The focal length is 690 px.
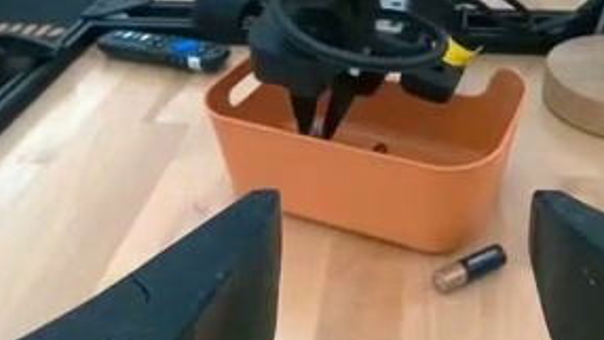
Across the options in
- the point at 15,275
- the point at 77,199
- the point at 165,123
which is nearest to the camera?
the point at 15,275

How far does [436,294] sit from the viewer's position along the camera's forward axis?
406 mm

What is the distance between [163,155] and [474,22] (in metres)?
0.345

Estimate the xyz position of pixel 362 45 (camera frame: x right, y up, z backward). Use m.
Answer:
(0.034, 0.070, -0.380)

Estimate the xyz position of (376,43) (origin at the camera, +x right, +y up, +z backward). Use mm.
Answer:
(43, 73, -386)

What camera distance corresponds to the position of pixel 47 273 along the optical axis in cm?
44.5

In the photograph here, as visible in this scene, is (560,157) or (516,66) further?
(516,66)

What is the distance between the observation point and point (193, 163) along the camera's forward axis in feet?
1.748

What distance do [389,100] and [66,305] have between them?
272 mm

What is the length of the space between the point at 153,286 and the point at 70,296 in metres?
0.378

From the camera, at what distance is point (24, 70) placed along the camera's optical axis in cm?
64.7

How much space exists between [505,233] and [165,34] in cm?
41.9

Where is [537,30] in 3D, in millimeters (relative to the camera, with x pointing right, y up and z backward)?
(234, 138, -652)

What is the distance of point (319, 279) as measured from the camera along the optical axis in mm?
422

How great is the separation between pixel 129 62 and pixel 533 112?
0.387m

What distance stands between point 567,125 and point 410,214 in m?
0.206

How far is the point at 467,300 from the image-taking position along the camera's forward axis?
1.315 ft

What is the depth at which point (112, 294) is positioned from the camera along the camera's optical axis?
2.81 inches

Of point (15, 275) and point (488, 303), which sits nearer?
point (488, 303)

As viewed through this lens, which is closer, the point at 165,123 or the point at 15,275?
the point at 15,275

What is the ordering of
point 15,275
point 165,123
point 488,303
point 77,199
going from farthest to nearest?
1. point 165,123
2. point 77,199
3. point 15,275
4. point 488,303

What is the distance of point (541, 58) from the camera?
0.648 m

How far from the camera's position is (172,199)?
1.631 ft
